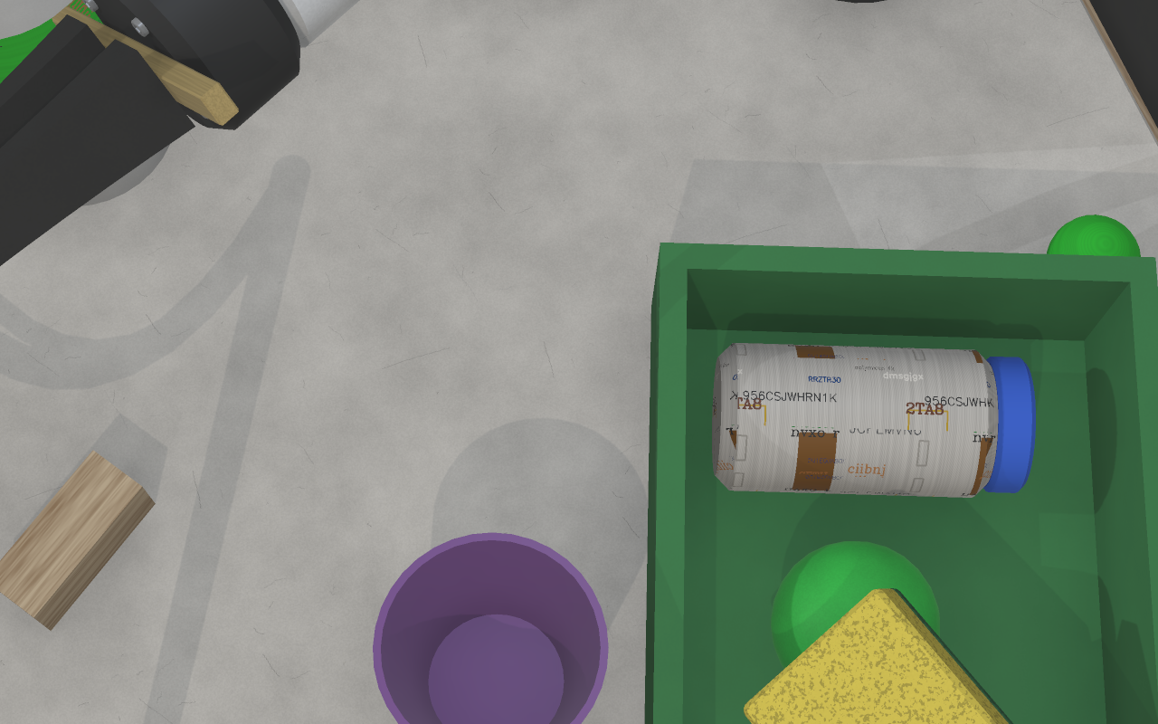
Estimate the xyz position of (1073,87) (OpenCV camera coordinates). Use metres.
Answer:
(0.226, -0.126, 0.899)

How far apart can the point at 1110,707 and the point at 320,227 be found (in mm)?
394

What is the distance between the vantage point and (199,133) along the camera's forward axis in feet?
2.906

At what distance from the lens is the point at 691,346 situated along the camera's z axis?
0.853m

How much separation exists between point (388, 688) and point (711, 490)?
177mm

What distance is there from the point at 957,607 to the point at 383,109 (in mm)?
336

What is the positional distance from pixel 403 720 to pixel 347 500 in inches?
5.35

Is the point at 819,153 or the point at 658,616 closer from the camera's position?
the point at 658,616

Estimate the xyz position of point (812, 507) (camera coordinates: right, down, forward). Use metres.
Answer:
(0.099, 0.061, 0.831)

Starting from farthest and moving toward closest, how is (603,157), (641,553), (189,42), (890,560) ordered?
(603,157) → (641,553) → (890,560) → (189,42)

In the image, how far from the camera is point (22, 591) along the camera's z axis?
0.789 m

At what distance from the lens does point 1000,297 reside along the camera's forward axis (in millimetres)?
809

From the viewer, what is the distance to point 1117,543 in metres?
0.795

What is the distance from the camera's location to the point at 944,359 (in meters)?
0.796

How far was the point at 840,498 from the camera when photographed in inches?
32.77

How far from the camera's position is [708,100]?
89.4 cm

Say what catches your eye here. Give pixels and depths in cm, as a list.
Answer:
- jar [871,421]: 78.1 cm
